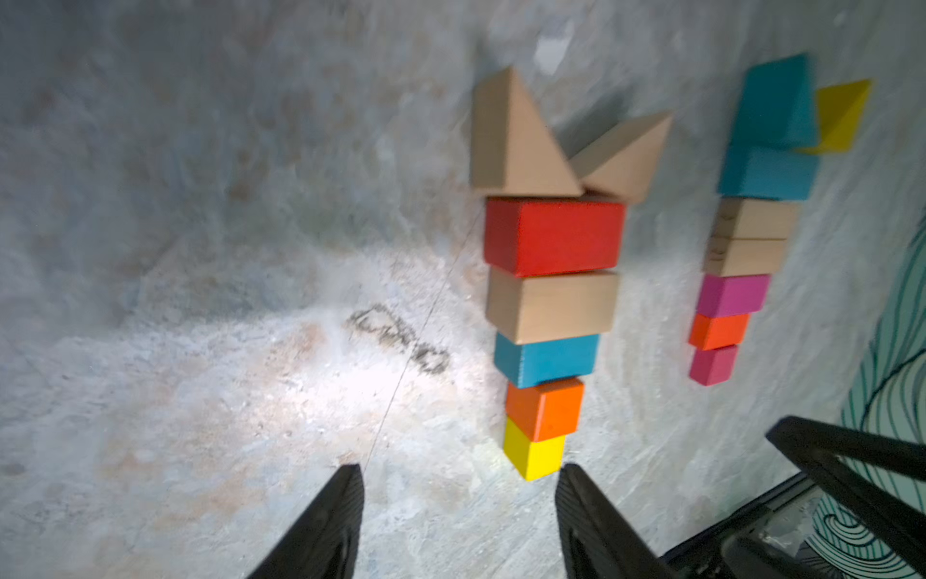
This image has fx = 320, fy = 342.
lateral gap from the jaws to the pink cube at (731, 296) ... 19.7 centimeters right
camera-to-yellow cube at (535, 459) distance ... 17.9 centimeters
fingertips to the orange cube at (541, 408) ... 8.0 centimeters
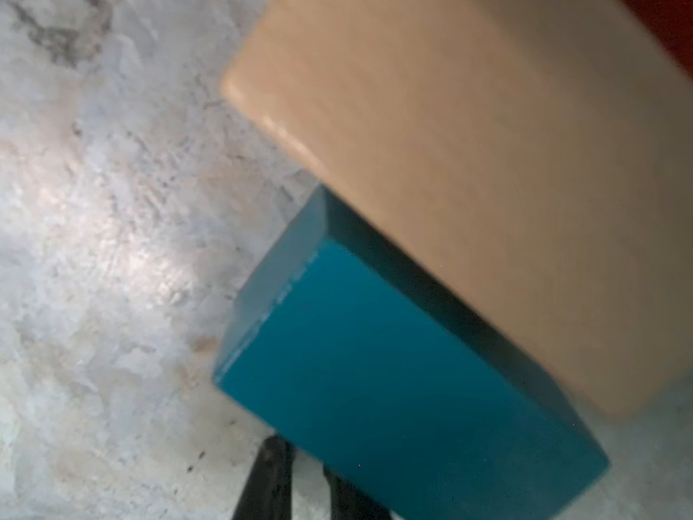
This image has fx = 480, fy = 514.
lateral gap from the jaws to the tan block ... 1.6 centimeters right
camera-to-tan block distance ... 5.4 centimeters
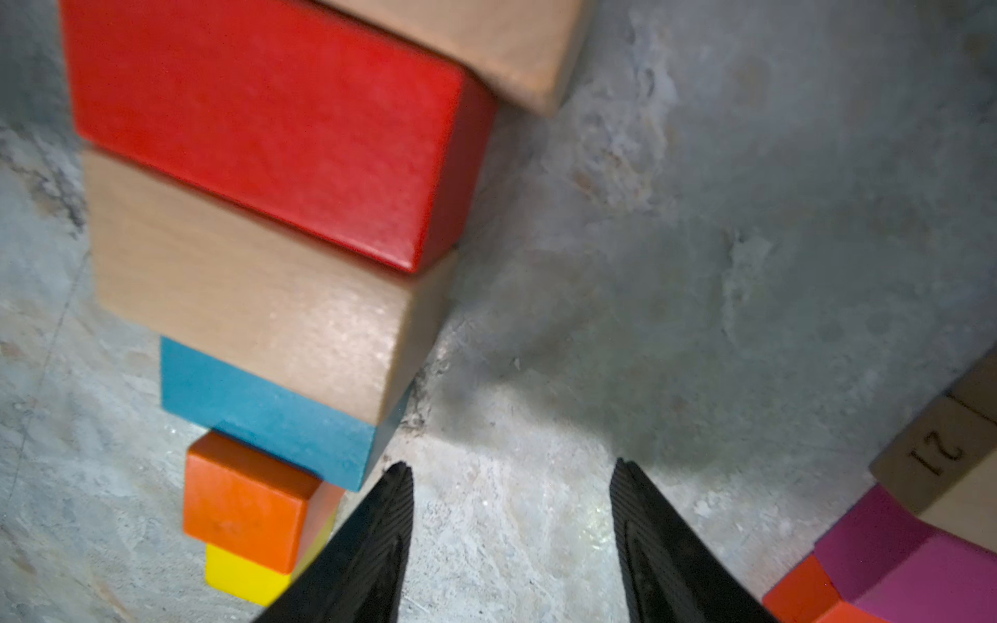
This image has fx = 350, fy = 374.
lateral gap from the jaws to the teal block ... 6.3 centimeters left
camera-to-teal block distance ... 7.6 centimeters
